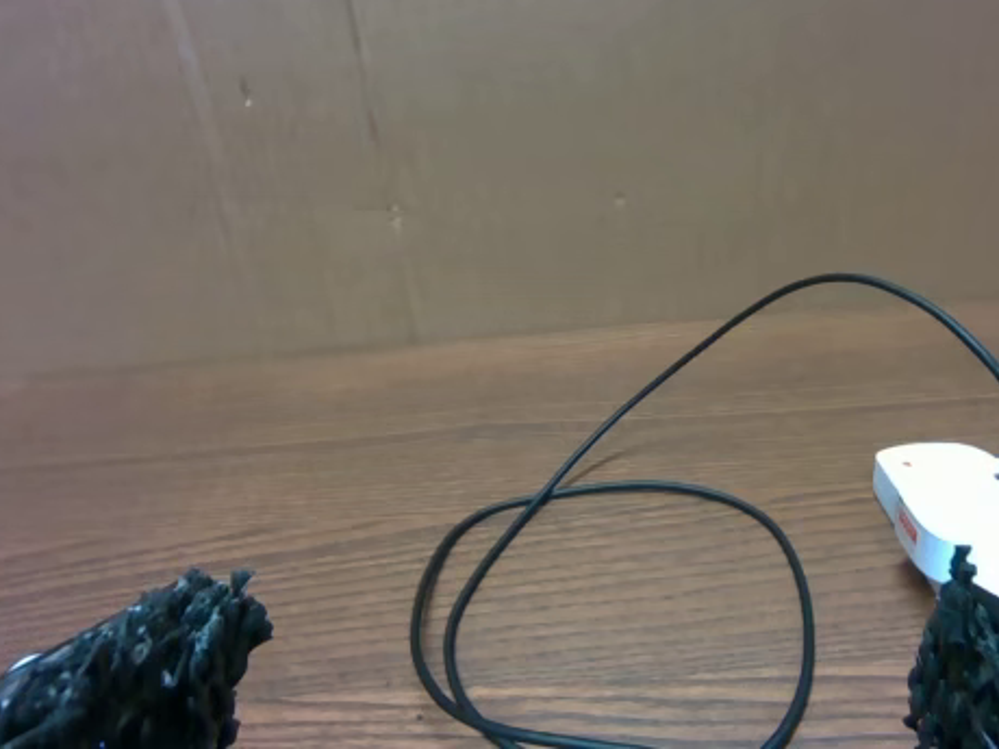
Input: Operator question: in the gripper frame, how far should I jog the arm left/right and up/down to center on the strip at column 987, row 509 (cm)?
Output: It's 16.5 cm right and 10.9 cm down.
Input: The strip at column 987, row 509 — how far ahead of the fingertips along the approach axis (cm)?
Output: That'd be 16.9 cm.
